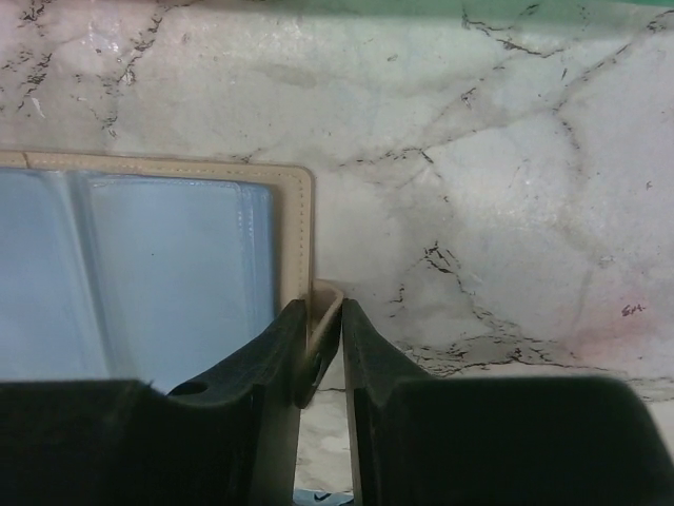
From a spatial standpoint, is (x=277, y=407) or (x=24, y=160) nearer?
(x=277, y=407)

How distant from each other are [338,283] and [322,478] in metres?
0.103

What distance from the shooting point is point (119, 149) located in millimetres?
143

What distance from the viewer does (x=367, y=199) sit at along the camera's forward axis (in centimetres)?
13.9

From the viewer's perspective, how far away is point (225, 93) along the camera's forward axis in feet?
0.432

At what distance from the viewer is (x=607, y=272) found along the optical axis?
13.9cm

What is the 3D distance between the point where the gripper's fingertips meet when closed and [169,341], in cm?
6.7

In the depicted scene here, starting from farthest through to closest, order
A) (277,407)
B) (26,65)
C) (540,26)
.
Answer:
(26,65) → (540,26) → (277,407)

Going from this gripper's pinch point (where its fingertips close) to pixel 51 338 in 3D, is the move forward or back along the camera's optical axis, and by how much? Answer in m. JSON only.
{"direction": "forward", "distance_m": 0.026}

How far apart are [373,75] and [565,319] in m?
0.108

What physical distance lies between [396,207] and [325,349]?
0.182ft

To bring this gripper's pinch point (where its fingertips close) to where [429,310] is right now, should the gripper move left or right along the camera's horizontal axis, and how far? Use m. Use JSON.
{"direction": "right", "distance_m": 0.039}

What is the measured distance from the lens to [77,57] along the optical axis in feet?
0.435

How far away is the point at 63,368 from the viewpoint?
181mm

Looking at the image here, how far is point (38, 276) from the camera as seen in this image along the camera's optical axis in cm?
16.4

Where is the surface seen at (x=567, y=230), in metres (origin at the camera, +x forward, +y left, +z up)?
(0.135, -0.075, 0.008)

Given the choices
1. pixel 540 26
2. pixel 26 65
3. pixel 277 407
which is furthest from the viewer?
pixel 26 65

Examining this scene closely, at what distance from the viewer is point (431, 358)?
16.0cm

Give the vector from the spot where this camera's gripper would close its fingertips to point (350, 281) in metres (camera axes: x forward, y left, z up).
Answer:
(0.003, -0.010, 0.010)

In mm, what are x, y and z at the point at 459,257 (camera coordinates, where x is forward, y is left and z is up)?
(143, -42, -1)

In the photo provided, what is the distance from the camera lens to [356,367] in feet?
0.285

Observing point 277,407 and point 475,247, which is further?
point 475,247

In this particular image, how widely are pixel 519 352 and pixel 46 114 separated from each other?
0.622 ft

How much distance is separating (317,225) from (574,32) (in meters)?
0.095

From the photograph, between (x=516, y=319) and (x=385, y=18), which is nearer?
(x=385, y=18)

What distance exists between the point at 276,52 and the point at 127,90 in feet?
0.170

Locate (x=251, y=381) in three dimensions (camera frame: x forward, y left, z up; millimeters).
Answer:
(77, 17, -24)
